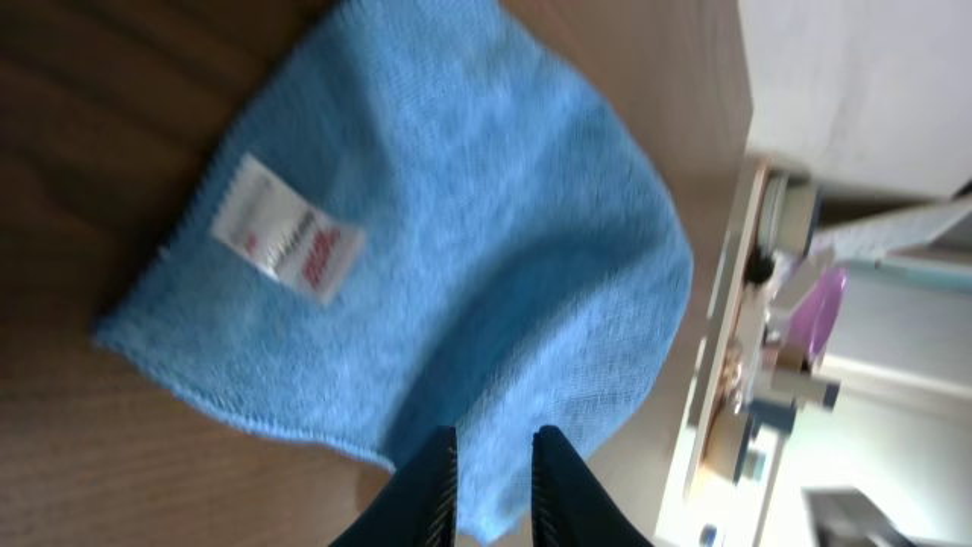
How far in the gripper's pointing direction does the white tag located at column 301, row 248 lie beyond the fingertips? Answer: approximately 1.9 inches
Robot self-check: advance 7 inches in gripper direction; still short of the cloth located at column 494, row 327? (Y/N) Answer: N
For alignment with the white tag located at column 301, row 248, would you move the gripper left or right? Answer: left
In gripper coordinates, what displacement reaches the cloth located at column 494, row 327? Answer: right: 0.1 inches, down: 1.1 inches and forward: 3.4 inches
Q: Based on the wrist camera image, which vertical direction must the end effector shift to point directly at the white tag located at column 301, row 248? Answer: up
